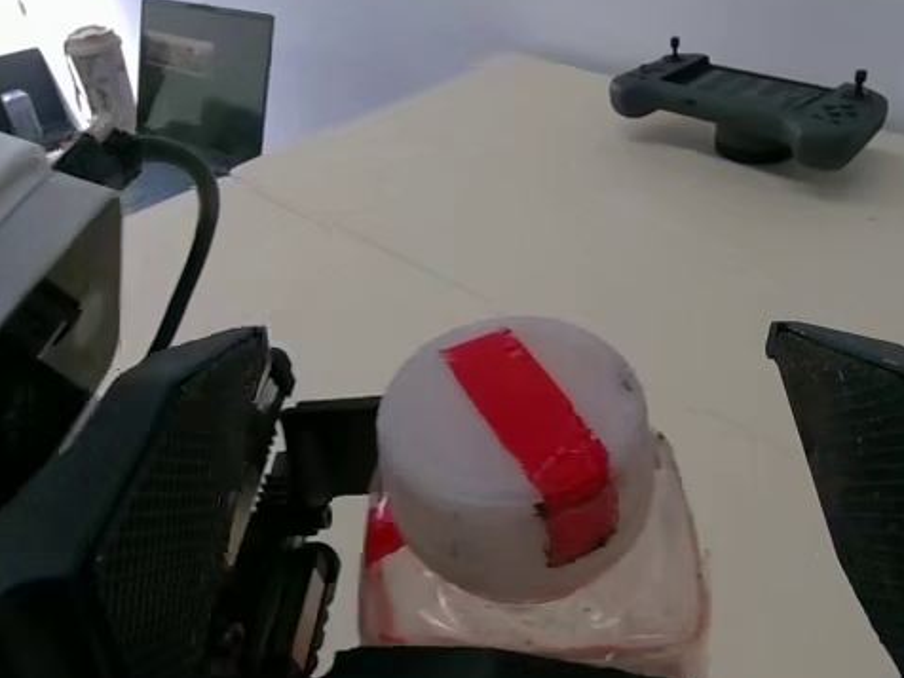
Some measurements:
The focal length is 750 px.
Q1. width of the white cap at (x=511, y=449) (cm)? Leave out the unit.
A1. 3.4

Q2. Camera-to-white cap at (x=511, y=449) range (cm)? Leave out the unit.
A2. 8.7

